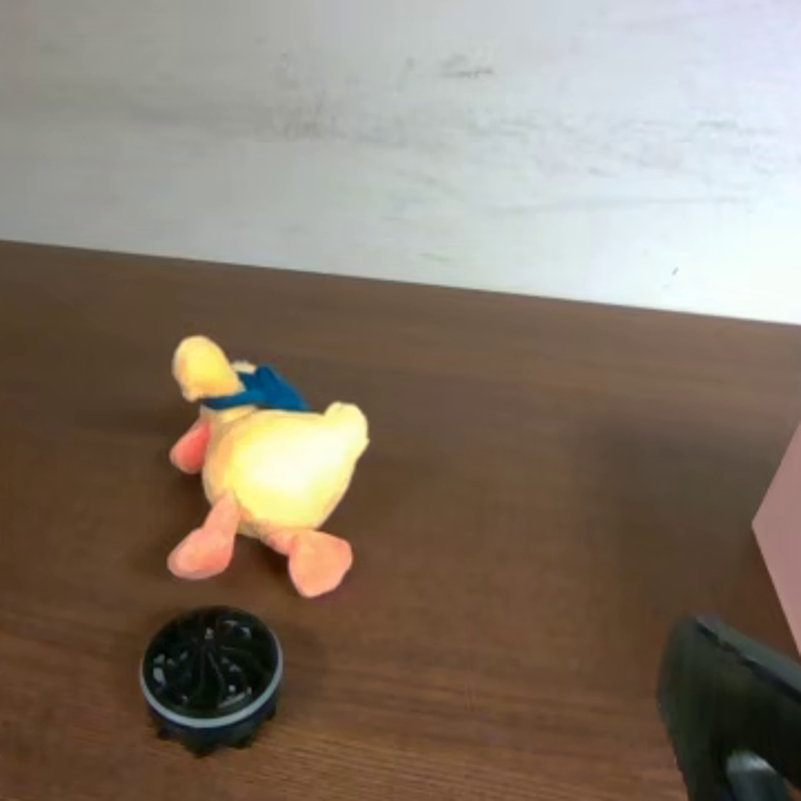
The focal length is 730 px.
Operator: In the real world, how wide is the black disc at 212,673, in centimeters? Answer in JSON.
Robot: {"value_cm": 5.0}
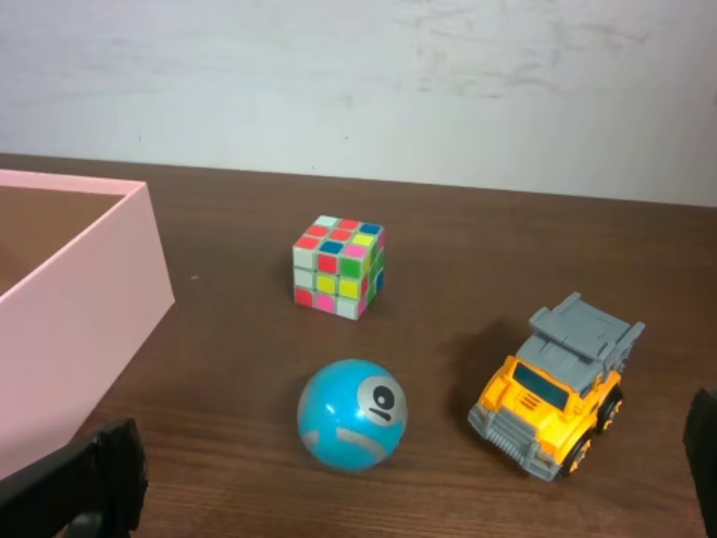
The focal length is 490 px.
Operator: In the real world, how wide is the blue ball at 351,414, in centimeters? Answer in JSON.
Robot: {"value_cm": 5.7}
